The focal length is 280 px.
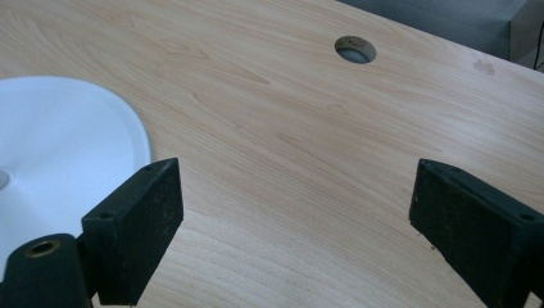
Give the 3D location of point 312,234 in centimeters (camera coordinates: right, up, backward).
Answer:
(3.1, -5.8, -20.4)

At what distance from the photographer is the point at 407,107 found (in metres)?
0.280

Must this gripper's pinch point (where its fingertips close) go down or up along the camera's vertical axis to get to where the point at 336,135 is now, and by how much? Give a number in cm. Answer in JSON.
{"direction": "up", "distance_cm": 2.6}

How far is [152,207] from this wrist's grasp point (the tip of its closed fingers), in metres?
0.055

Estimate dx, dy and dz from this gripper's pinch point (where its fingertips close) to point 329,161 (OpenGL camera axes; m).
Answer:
(0.041, 0.003, -0.126)

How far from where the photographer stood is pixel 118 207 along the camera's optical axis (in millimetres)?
66

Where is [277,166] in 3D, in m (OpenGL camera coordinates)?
(0.006, -0.010, -0.232)

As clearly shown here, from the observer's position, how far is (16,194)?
0.190 meters

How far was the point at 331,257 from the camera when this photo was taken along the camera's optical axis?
0.197m

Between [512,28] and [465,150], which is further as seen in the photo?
[512,28]

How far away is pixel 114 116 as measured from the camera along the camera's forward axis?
0.232 m

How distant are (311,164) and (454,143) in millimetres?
143

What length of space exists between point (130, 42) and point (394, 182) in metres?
0.298

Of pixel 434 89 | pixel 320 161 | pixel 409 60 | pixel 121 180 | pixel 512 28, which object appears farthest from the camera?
pixel 512 28

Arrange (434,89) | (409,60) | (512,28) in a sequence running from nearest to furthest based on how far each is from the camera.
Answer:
(434,89) → (409,60) → (512,28)

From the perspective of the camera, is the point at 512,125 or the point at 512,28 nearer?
the point at 512,125

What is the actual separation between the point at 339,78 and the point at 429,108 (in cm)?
9.5

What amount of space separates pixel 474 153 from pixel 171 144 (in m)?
0.274

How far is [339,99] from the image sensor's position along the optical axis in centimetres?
27.8

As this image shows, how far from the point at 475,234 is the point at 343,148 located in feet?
0.583

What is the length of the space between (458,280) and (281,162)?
0.506 feet

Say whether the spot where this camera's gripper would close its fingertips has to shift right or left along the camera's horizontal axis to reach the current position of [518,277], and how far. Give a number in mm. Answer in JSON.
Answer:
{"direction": "right", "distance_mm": 47}

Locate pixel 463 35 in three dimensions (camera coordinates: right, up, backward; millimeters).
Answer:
(950, 588, -1359)

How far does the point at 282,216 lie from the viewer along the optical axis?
0.210 metres

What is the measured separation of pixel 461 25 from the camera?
140.2 cm

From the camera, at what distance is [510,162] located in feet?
0.837

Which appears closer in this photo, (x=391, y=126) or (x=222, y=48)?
(x=391, y=126)
